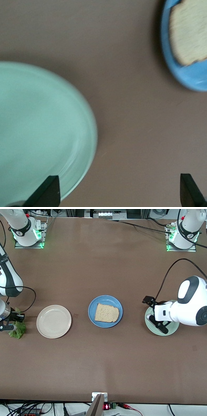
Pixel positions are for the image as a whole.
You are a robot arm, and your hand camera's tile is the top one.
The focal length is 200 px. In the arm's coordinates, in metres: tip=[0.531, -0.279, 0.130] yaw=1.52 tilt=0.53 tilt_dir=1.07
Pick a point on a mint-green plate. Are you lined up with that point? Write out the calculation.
Mint-green plate: at (17, 132)
Where the gripper would land: (80, 122)
Error right in the picture: about -0.076 m
Error up in the picture: about 0.000 m
Picture right, in the arm's axes = (cos(yaw), sin(yaw)) = (cos(1.52), sin(1.52)) = (0.051, 0.999)
Picture up, in the arm's axes = (-sin(yaw), cos(yaw)) = (-0.999, 0.051)
Move = error right * picture right + error up * picture up = -0.076 * (0.051, 0.999) + 0.000 * (-0.999, 0.051) = (-0.004, -0.076) m
Goal = tip + move = (0.531, -0.279) + (-0.004, -0.076) = (0.527, -0.355) m
Distance to move = sqrt((-0.004)^2 + (-0.076)^2) = 0.076 m
Lined up (within 0.02 m)? 0.076 >= 0.02, so no
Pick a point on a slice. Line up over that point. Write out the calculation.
Slice: at (203, 21)
Where the gripper would land: (80, 122)
Error right in the picture: about 0.194 m
Error up in the picture: about 0.131 m
Picture right, in the arm's axes = (cos(yaw), sin(yaw)) = (cos(1.52), sin(1.52)) = (0.051, 0.999)
Picture up, in the arm's axes = (-sin(yaw), cos(yaw)) = (-0.999, 0.051)
Move = error right * picture right + error up * picture up = 0.194 * (0.051, 0.999) + 0.131 * (-0.999, 0.051) = (-0.121, 0.200) m
Goal = tip + move = (0.531, -0.279) + (-0.121, 0.200) = (0.410, -0.079) m
Distance to move = sqrt((-0.121)^2 + 0.200^2) = 0.234 m
Already lined up (within 0.02 m)? 0.234 >= 0.02, so no
